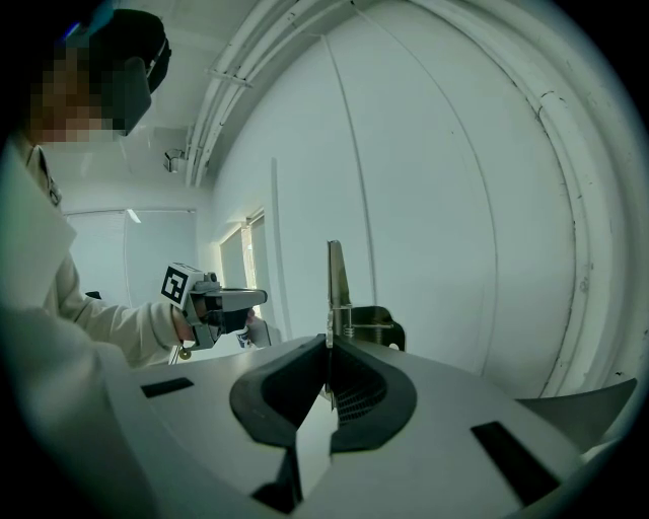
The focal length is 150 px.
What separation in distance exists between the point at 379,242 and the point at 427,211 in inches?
6.12

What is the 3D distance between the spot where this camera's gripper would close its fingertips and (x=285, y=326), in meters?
0.768

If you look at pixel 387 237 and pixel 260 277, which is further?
pixel 260 277

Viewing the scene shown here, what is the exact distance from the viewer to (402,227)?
382mm

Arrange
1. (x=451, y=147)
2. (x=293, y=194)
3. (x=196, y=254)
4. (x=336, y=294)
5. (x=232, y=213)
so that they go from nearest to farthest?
(x=336, y=294)
(x=451, y=147)
(x=293, y=194)
(x=232, y=213)
(x=196, y=254)

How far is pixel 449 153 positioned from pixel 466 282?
31.7 cm

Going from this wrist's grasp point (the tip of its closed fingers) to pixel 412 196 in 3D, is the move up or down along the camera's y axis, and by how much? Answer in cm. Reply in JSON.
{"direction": "up", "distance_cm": 21.7}

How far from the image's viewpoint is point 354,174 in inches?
18.32

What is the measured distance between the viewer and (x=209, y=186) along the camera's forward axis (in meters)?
2.218

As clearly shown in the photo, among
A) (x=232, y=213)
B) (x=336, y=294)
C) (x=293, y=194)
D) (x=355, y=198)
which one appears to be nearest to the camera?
(x=336, y=294)

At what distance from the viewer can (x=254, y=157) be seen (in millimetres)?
992

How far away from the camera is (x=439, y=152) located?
28.8 cm

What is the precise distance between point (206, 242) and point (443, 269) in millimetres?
3047

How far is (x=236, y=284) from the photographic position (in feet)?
5.833

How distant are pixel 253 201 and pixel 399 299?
44.56 inches

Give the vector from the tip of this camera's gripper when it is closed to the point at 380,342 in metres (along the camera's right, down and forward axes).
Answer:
(0.051, 0.016, 0.006)

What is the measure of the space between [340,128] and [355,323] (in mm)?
665

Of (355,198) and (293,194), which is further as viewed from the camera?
(293,194)

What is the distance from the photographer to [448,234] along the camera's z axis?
11.95 inches

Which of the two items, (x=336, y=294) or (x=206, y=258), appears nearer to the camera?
(x=336, y=294)

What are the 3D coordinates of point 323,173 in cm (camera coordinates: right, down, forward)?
(-1.1, -33.2, 55.1)

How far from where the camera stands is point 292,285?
0.726 meters

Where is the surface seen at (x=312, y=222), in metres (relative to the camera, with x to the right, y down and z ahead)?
(-0.056, -0.146, 0.607)

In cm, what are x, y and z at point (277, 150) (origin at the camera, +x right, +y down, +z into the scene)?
(-29.2, -64.0, 77.0)

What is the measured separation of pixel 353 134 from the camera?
449mm

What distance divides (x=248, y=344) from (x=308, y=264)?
0.824 m

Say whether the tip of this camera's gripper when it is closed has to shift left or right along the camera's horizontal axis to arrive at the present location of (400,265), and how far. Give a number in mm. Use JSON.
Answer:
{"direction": "right", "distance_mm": 208}
